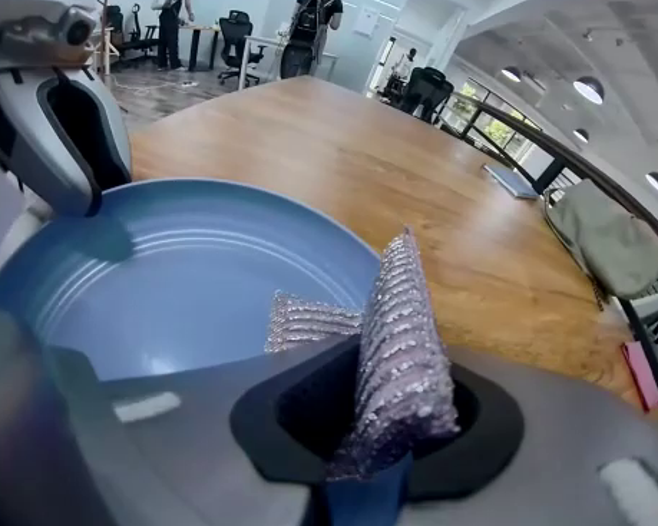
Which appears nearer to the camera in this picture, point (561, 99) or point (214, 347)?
point (214, 347)

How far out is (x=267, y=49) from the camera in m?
2.383

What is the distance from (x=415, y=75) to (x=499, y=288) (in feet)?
8.992

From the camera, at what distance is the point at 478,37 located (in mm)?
2420

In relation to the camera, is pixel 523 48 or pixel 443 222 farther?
pixel 523 48

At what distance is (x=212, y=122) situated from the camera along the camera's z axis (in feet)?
0.829

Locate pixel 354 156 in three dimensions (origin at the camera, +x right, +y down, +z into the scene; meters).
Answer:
(0.033, -0.151, 0.285)

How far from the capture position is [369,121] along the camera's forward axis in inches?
16.66

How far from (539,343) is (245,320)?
0.866ft

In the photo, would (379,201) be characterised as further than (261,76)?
No

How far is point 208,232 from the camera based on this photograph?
13.9 cm

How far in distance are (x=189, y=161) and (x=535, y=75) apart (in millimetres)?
6539

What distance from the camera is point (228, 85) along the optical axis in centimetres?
246.7

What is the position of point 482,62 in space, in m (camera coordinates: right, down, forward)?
(3.293, -4.603, 2.827)

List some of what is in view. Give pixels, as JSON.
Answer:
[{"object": "scrubber", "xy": [393, 346]}]

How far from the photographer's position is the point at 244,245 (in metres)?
0.143

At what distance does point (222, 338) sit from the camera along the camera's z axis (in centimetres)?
11.4

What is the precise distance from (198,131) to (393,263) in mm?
287
